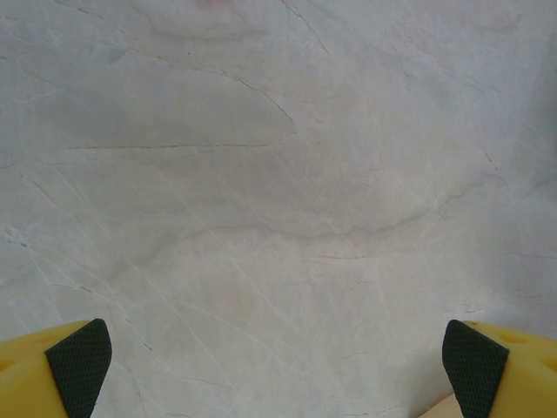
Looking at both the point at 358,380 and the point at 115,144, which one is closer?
the point at 115,144

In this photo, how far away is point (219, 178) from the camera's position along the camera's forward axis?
182mm

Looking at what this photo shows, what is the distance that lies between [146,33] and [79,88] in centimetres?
4.5

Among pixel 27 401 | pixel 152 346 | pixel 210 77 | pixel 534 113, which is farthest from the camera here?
pixel 534 113

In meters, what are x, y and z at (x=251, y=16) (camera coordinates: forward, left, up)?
(0.199, 0.013, 0.114)

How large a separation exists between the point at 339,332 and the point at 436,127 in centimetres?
15.7

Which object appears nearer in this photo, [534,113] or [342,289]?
[342,289]

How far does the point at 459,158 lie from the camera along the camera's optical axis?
247 millimetres

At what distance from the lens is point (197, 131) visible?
0.181 meters

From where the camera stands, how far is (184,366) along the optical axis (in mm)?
166

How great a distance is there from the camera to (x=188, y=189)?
0.577 ft

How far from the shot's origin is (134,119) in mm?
170

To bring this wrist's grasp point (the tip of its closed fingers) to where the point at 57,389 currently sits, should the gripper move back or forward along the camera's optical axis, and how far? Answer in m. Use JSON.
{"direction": "back", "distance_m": 0.021}

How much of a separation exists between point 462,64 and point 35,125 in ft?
0.929

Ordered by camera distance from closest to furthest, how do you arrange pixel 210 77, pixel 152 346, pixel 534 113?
pixel 152 346 → pixel 210 77 → pixel 534 113

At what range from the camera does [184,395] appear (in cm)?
16.4

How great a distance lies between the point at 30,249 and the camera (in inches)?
5.86

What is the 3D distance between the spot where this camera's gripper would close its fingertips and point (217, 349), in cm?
9.2

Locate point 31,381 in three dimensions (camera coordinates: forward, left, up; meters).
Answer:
(0.065, 0.046, -0.033)

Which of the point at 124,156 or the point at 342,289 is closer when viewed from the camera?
the point at 124,156

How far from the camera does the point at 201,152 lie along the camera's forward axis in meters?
0.180

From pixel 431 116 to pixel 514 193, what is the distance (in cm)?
9.6

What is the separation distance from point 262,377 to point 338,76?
0.183m

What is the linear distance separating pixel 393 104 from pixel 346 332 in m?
0.151

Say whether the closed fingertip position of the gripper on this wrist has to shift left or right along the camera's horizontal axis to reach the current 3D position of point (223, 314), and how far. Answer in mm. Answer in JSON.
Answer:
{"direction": "left", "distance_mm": 27}

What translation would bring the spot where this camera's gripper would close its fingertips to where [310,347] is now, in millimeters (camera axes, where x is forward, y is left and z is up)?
(97, -20, -42)

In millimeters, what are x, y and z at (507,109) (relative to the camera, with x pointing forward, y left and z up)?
(271, -188, 81)
